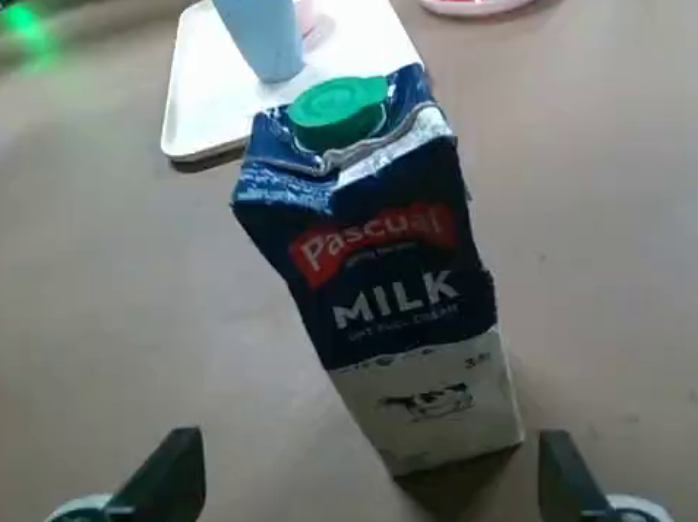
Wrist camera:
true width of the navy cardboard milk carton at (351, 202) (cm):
6.3
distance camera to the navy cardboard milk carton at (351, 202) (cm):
16.3
